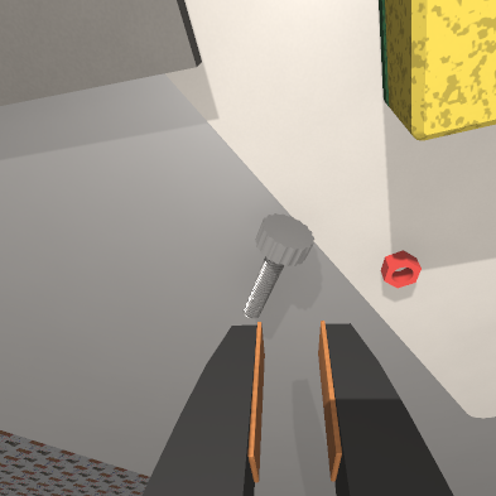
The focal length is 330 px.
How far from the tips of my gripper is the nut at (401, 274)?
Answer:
6.0 cm
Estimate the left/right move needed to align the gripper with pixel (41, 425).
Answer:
17.6 cm to the left
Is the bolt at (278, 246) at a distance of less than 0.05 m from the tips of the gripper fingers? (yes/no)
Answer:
yes
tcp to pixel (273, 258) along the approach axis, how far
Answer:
2.3 cm
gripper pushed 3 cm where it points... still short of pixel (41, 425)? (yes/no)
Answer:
yes
